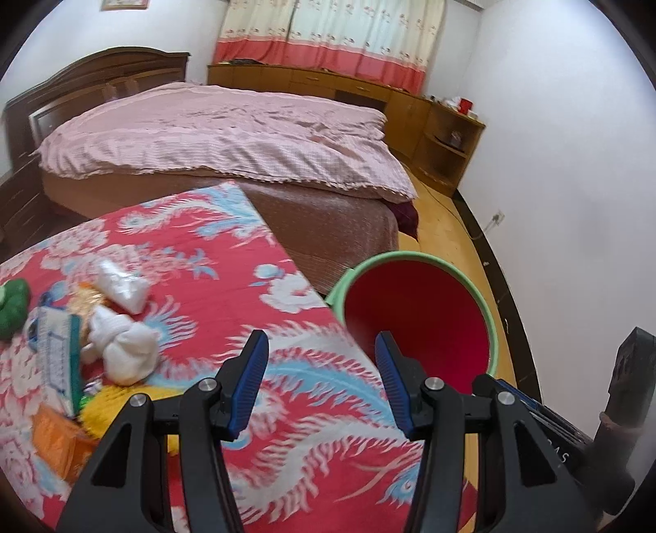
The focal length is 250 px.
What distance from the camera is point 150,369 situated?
0.163 metres

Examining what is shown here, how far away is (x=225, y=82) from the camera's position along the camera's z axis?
2289 mm

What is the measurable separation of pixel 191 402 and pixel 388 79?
332.9cm

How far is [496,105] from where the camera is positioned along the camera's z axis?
138.4 centimetres

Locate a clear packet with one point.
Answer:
[123, 285]

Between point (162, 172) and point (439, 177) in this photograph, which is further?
point (439, 177)

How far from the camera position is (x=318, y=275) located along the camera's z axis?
2.468 ft

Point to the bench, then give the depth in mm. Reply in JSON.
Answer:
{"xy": [213, 283], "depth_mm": 247}

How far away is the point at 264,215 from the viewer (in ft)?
2.185

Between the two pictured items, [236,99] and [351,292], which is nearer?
[351,292]

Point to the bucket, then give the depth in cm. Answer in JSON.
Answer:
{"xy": [486, 316], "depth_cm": 31.7}

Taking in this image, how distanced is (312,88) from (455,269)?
9.350ft

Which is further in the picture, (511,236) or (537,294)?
(511,236)

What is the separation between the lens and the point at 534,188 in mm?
990

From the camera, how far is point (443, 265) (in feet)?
1.194

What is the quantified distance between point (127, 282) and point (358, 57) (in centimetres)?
327.4

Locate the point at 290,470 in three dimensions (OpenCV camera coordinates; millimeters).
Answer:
(-25, 145, 140)

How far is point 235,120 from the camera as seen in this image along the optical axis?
3.098 ft

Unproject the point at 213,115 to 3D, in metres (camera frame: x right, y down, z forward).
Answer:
(-0.564, -0.786, 1.007)

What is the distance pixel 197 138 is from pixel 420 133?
2306 mm
